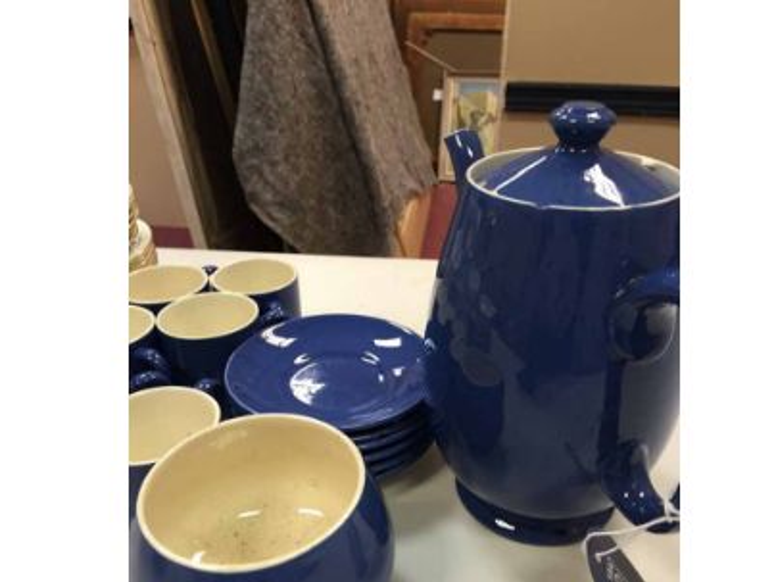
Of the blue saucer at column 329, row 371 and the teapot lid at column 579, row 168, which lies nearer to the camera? the teapot lid
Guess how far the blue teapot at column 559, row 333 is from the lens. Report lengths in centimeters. 43.8 centimeters
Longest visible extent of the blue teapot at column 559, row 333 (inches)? 8.0 inches
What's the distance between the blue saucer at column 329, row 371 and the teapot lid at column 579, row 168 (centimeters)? 22.7 centimeters
